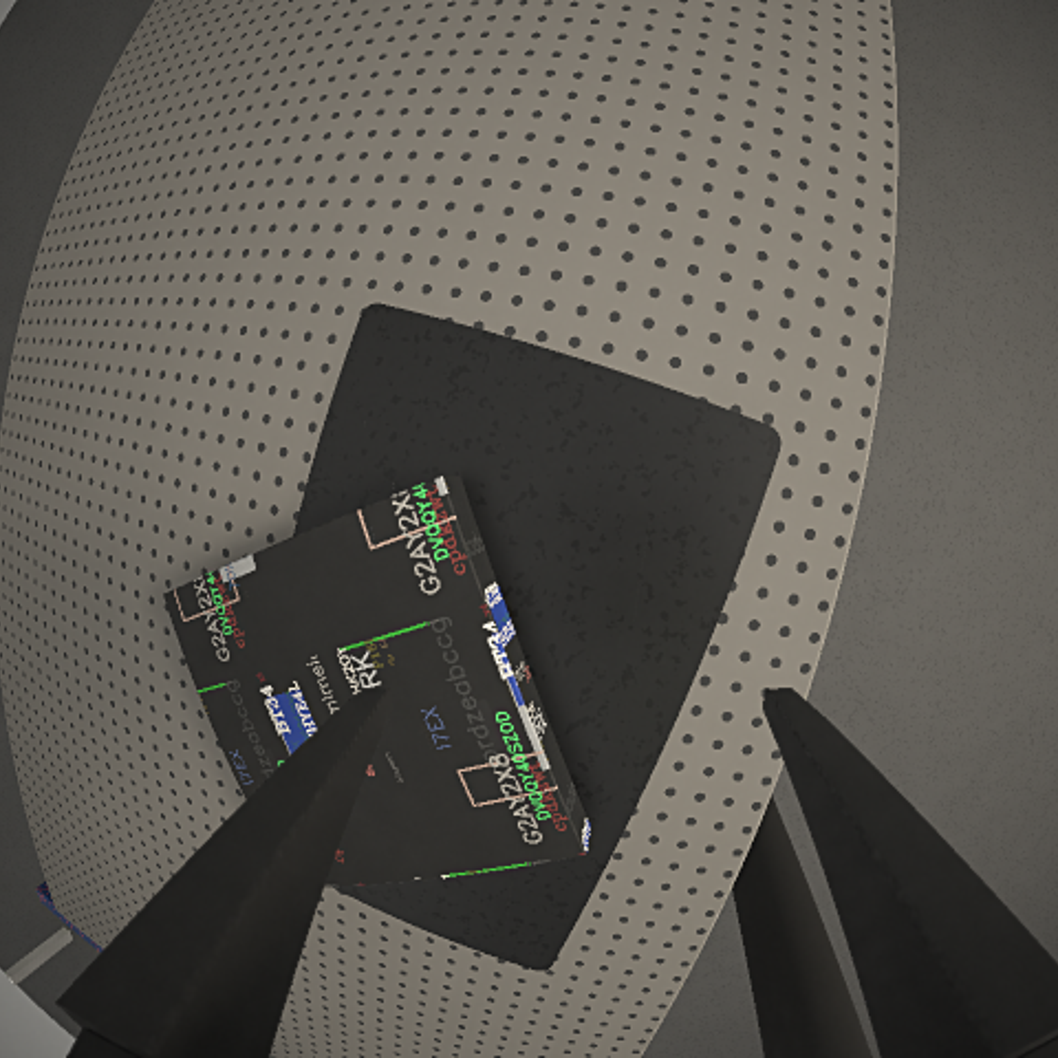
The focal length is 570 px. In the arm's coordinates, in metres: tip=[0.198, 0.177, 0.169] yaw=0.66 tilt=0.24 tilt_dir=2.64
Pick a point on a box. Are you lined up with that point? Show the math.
Box: pixel (406, 633)
Going straight down, the gripper lands at: (606, 593)
Offset right in the image ~ -0.081 m
Offset up in the image ~ -0.014 m
Image right, in the arm's axes = (cos(yaw), sin(yaw)) = (cos(0.66), sin(0.66)) = (0.790, 0.613)
Image up, in the arm's axes = (-sin(yaw), cos(yaw)) = (-0.613, 0.790)
Move = offset right * image right + offset up * image up = -0.081 * (0.790, 0.613) + (-0.014) * (-0.613, 0.790) = (-0.055, -0.061) m
Target = tip + move = (0.198, 0.177) + (-0.055, -0.061) = (0.143, 0.116) m
Length of the move = sqrt((-0.055)**2 + (-0.061)**2) = 0.082 m
Lined up (within 0.02 m)? 0.082 >= 0.02, so no
